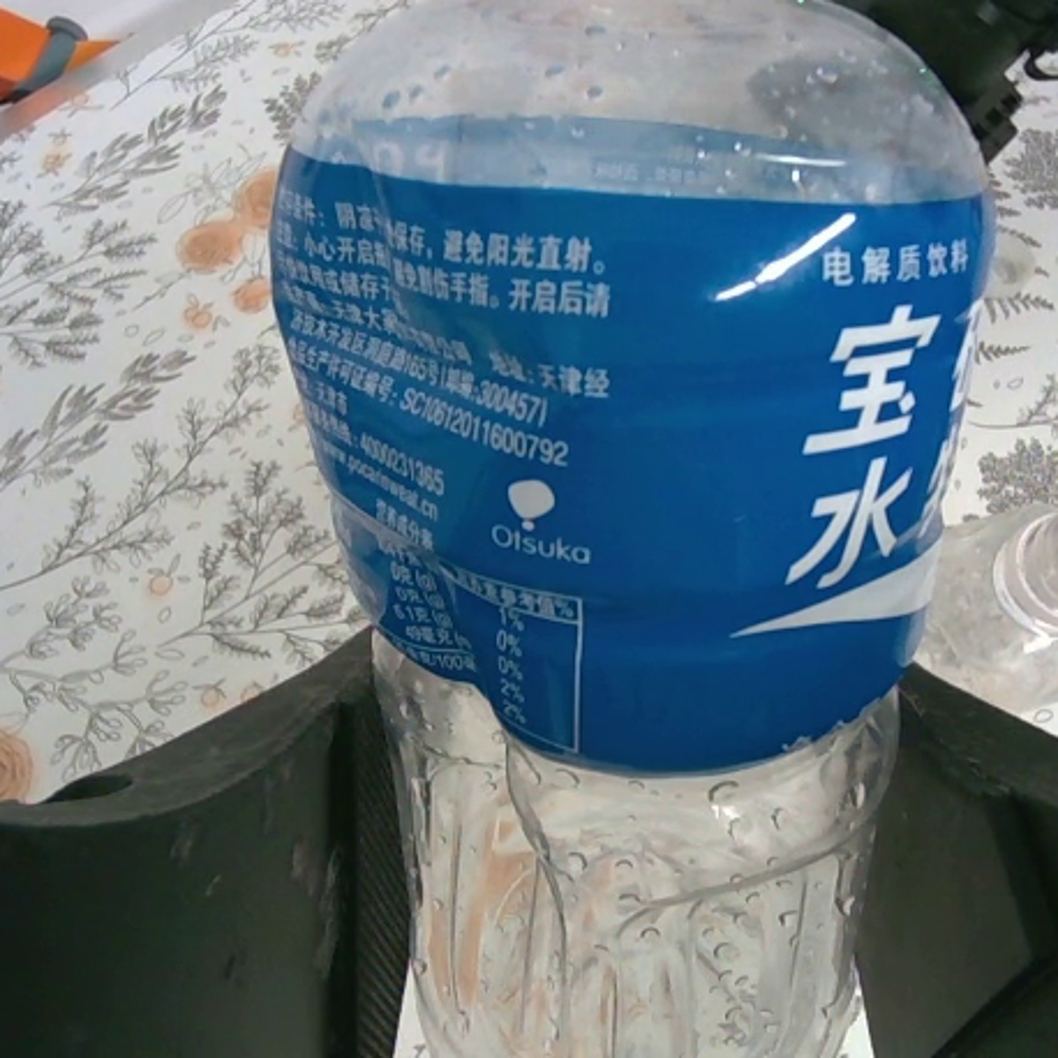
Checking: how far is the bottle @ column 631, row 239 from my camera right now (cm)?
5.6
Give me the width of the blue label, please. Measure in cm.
5.3
